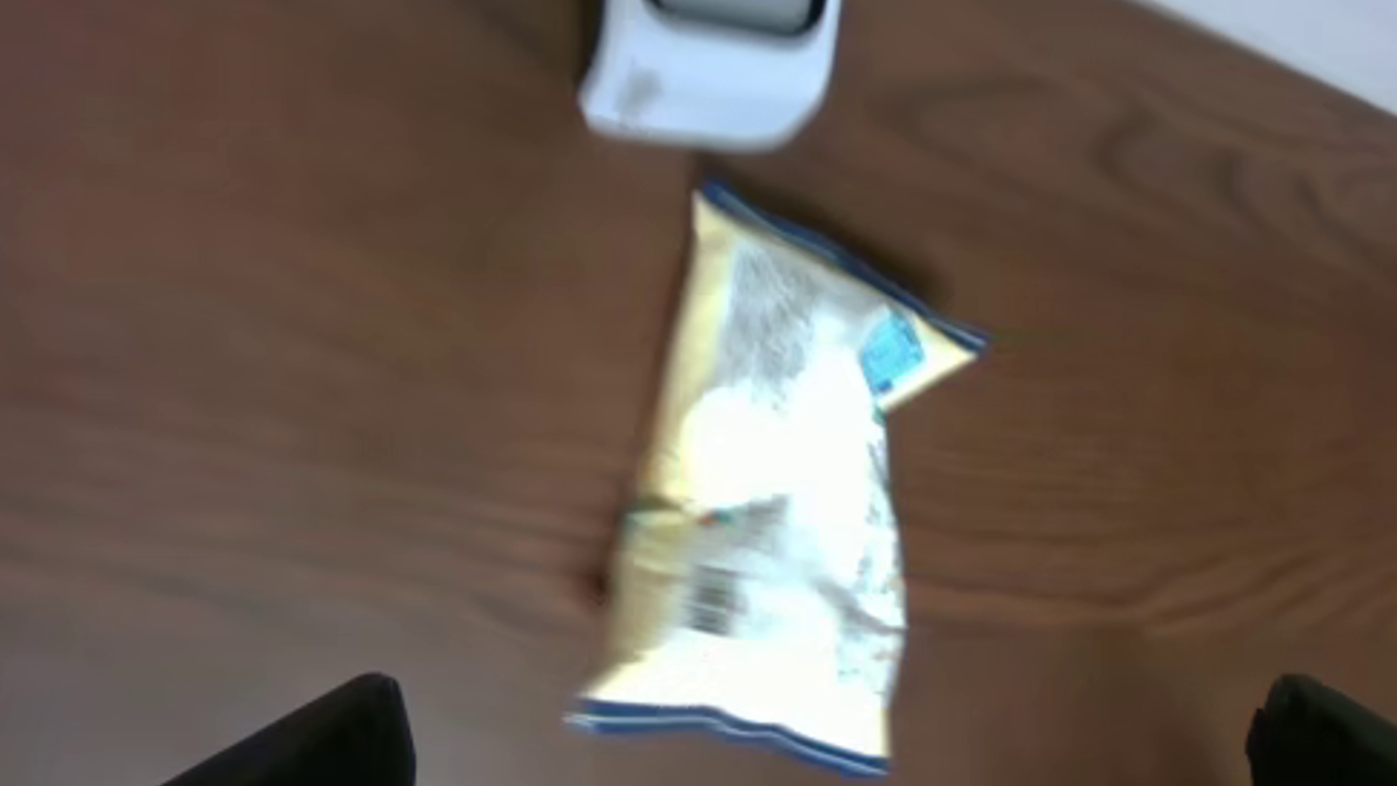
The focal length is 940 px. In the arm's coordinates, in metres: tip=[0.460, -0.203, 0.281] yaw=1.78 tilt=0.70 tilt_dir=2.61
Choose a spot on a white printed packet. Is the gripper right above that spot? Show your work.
White printed packet: pixel (755, 555)
Going straight down, the gripper lands at: (440, 513)
Error right in the image ≈ 0.109 m
Error up in the image ≈ -0.015 m
Image right, in the arm's axes = (cos(yaw), sin(yaw)) = (cos(1.78), sin(1.78)) = (-0.208, 0.978)
Image up, in the arm's axes = (-sin(yaw), cos(yaw)) = (-0.978, -0.208)
Move = error right * image right + error up * image up = 0.109 * (-0.208, 0.978) + (-0.015) * (-0.978, -0.208) = (-0.008, 0.110) m
Goal = tip + move = (0.460, -0.203) + (-0.008, 0.110) = (0.452, -0.093) m
Distance to move = sqrt((-0.008)^2 + 0.110^2) = 0.110 m
Lined up (within 0.02 m)? 0.110 >= 0.02, so no
